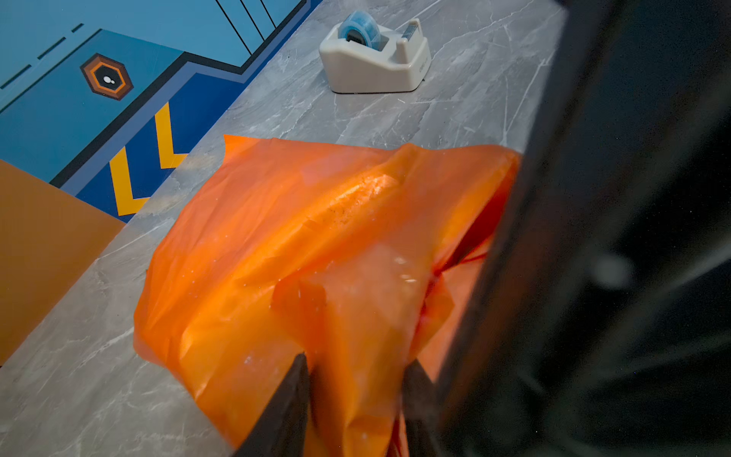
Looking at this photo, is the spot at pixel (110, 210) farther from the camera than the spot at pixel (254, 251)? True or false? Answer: true
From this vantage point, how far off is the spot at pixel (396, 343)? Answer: 7.9cm
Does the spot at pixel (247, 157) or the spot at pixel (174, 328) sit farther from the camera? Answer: the spot at pixel (247, 157)
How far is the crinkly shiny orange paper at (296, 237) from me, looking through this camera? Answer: 12.0cm
